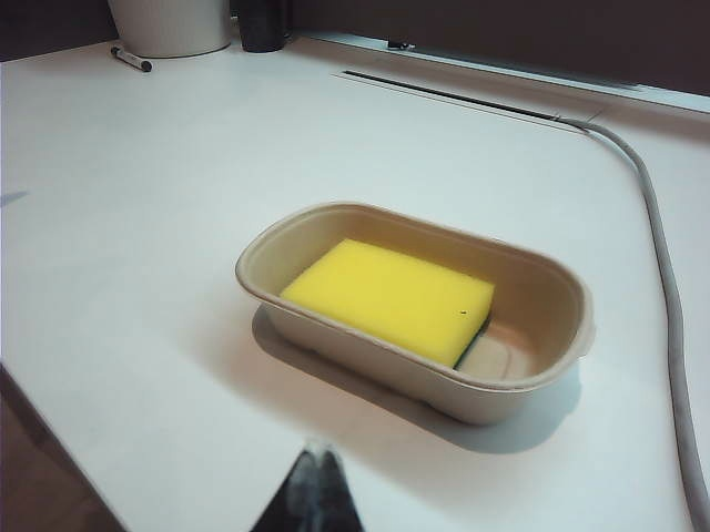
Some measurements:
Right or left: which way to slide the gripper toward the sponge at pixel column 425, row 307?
Right.
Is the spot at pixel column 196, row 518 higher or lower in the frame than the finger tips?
Lower.
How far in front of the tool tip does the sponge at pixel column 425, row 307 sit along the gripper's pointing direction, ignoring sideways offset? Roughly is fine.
15 cm.
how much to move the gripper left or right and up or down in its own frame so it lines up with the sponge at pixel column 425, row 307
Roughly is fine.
Right: 4 cm and down: 8 cm.
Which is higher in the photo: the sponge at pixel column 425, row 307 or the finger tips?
The sponge at pixel column 425, row 307.
